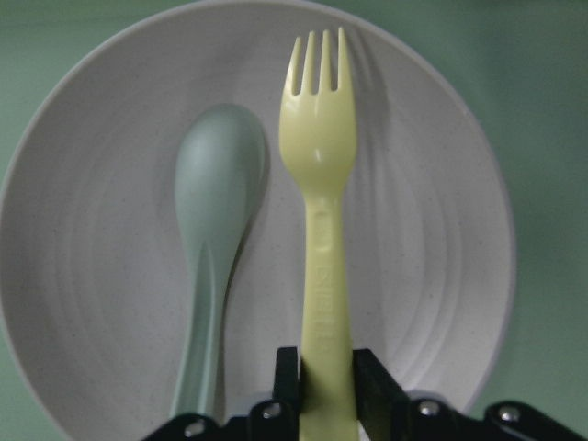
Need depth of the point at (76, 367) from the camera.
approx. 7.1 inches
What's the depth to the point at (63, 86)?
approx. 6.5 inches
Tell me if the point at (62, 180) is nearer to the camera than 4.4 inches. Reply YES or NO.
NO
The point at (101, 279) — depth?
approx. 7.2 inches
What distance separates the point at (424, 274) from the point at (237, 57)?
approx. 4.6 inches
